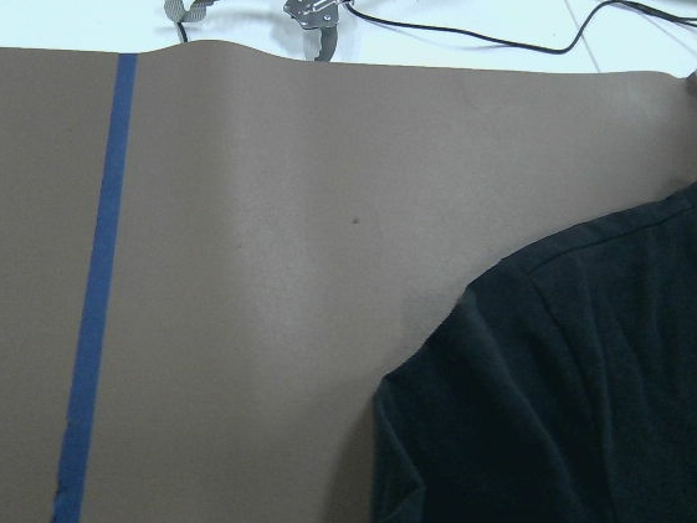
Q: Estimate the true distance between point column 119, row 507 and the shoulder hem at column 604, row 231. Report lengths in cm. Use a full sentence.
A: The 3D distance between point column 119, row 507 and the shoulder hem at column 604, row 231 comes to 27.3 centimetres.
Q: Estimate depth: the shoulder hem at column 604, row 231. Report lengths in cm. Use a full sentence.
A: The shoulder hem at column 604, row 231 is at a depth of 32.1 centimetres.
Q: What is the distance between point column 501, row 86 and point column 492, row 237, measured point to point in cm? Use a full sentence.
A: Between point column 501, row 86 and point column 492, row 237, the distance is 11.9 centimetres.
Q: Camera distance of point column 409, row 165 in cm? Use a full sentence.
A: Seen from the camera, point column 409, row 165 lies at a depth of 32.5 centimetres.
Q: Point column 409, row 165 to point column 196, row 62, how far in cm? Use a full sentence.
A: Taking depth into account, point column 409, row 165 and point column 196, row 62 are 13.7 centimetres apart.
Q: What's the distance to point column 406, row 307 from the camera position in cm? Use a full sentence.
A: Looking through the camera, point column 406, row 307 is about 28.0 centimetres away.
